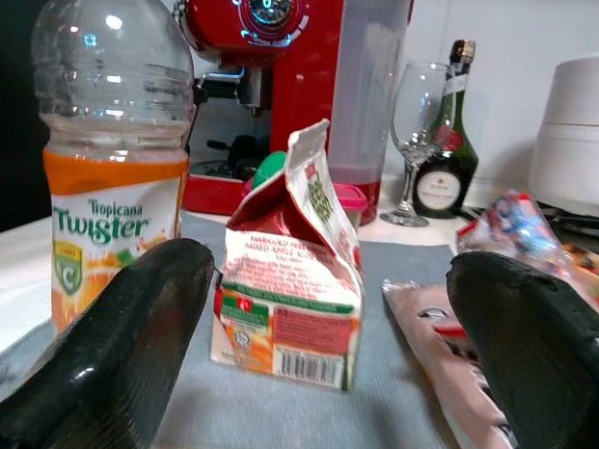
red coffee machine pixel ... (284, 82)
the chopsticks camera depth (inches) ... Not visible.
point (149, 211) z-depth (inches) ... 5.9
point (179, 194) depth value (inches) ... 6.4
measured distance point (235, 414) to the dark bottle located at (446, 154) (inches) ... 17.9
